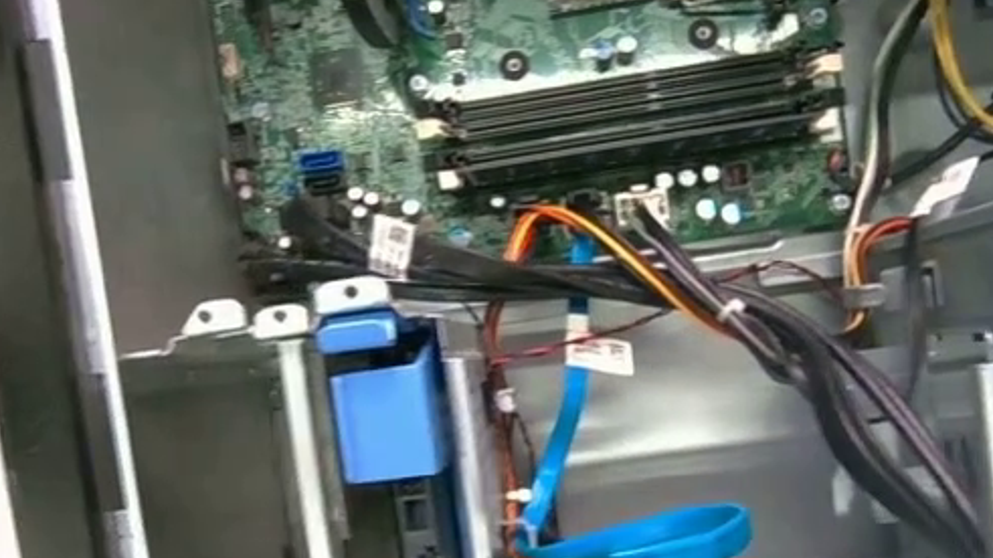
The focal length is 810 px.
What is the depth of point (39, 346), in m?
0.178
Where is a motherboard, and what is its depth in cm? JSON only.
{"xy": [447, 59], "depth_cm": 32.2}
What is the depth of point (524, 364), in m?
0.341
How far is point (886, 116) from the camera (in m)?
0.308
